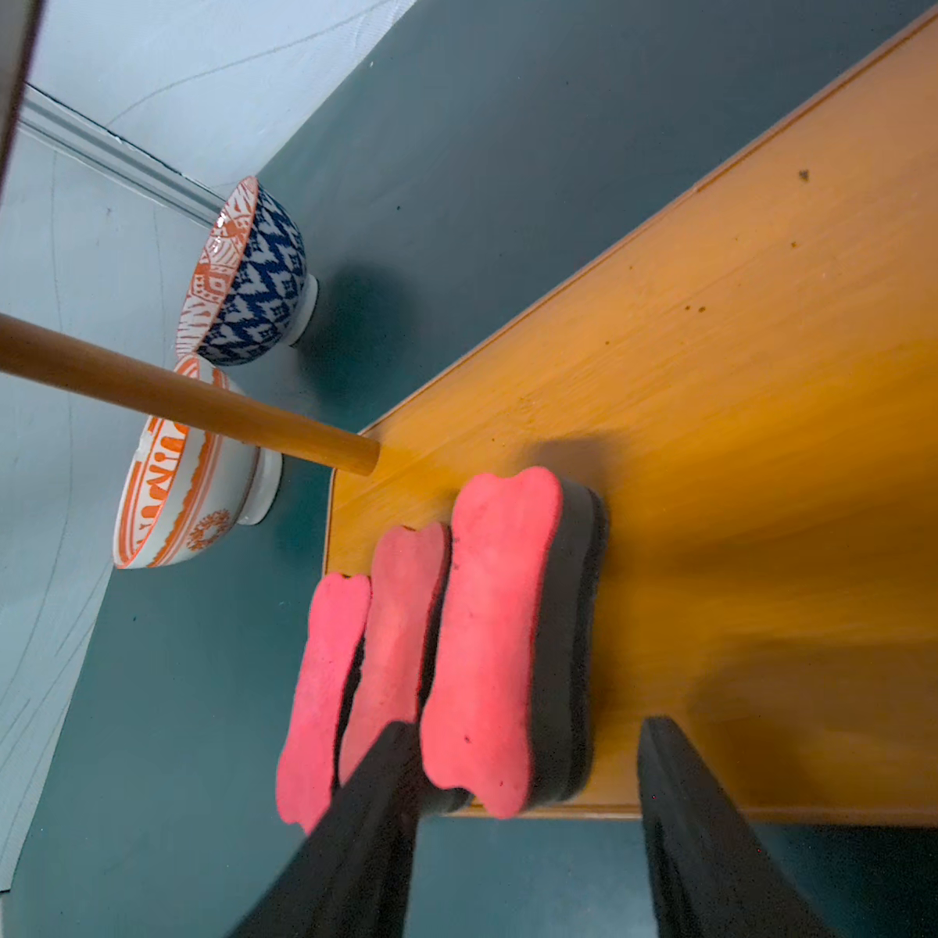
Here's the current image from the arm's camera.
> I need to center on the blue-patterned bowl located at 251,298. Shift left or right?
Left.
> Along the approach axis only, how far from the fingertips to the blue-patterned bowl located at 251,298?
About 24.5 cm.
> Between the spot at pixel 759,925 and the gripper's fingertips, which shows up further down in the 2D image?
The spot at pixel 759,925.
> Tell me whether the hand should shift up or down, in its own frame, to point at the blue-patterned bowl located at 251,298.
Up.
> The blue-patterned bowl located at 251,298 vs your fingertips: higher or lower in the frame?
Higher.
